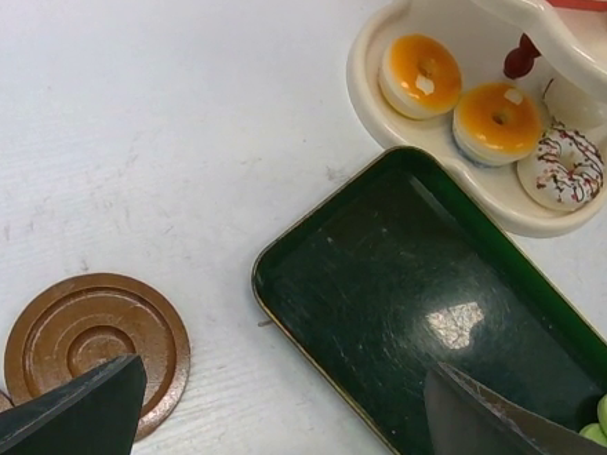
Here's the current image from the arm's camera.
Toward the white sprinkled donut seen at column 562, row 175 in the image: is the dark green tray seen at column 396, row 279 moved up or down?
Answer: up
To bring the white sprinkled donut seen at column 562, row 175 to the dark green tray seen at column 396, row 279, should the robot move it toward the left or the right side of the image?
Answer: left
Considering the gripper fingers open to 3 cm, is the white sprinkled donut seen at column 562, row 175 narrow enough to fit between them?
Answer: nope
